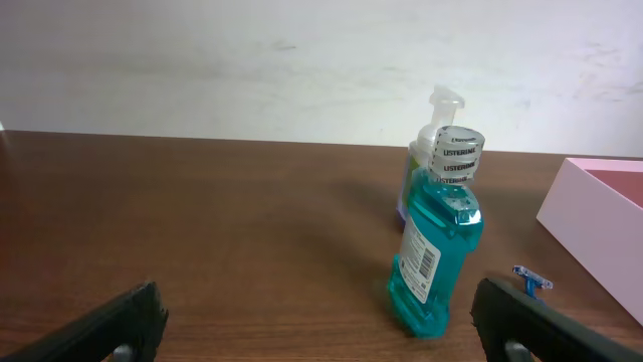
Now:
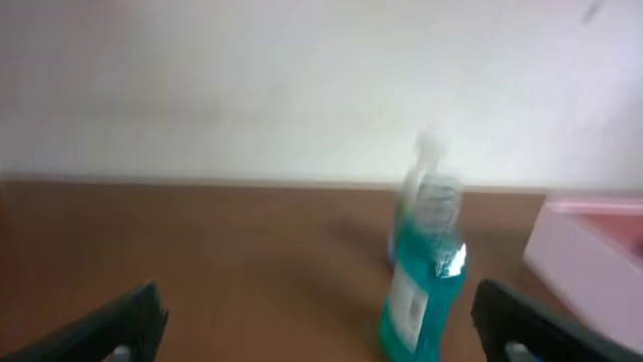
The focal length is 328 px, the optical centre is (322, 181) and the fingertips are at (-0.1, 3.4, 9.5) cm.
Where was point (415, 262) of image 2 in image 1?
[429, 216]
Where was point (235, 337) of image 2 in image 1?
[242, 293]
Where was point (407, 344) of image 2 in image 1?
[417, 299]
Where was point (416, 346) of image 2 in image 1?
[426, 301]
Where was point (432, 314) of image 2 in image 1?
[445, 269]
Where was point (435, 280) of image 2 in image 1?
[452, 231]
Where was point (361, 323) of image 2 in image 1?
[369, 281]
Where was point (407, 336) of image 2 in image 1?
[417, 292]
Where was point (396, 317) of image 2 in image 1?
[406, 273]
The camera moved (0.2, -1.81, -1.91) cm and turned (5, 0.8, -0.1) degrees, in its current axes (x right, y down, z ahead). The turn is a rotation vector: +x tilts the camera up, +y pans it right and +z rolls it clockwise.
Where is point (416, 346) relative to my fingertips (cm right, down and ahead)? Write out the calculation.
In image 1: (426, 301)
Lens distortion: small
Without the rotation = (426, 301) rotated by (-5, -0.8, 0.1) degrees = (424, 334)
Shift in y = 334 - 346 = -12 px
Pixels from centre = 334 - 181 = 153 px
Depth = (focal length * move down - pixels from centre * move ahead) / shift = (328 * (-1.81) - 153 * (-1.91)) / (-12) = (-593.68 - (-292.23)) / (-12) = -301.45 / (-12) = 25.1 cm
Right of the camera = (x - centre x) * depth / focal length = (416 - 322) * 25.1 / 328 = 7.2 cm
Down from the camera = (y - centre y) * depth / focal length = (346 - 181) * 25.1 / 328 = 12.6 cm
Offset = (right, down, depth) - fingertips = (7.2, 12.6, 25.1) - (-0.1, 3.4, 9.5) = (7.3, 9.2, 15.6) cm
Would closing now pinch that exact spot? no
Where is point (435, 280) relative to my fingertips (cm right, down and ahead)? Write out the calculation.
In image 1: (452, 231)
Lens distortion: small
Without the rotation = (452, 231) rotated by (-5, -0.8, 0.1) degrees = (449, 261)
Shift in y = 261 - 280 = -19 px
Pixels from centre = 261 - 181 = 80 px
Depth = (focal length * move down - pixels from centre * move ahead) / shift = (328 * (-1.81) - 80 * (-1.91)) / (-19) = (-593.68 - (-152.8)) / (-19) = -440.88 / (-19) = 23.2 cm
Right of the camera = (x - centre x) * depth / focal length = (435 - 322) * 23.2 / 328 = 8.0 cm
Down from the camera = (y - centre y) * depth / focal length = (280 - 181) * 23.2 / 328 = 7.0 cm
Offset = (right, down, depth) - fingertips = (8.0, 7.0, 23.2) - (-0.1, 3.4, 9.5) = (8.1, 3.6, 13.7) cm
Would closing now pinch that exact spot? no
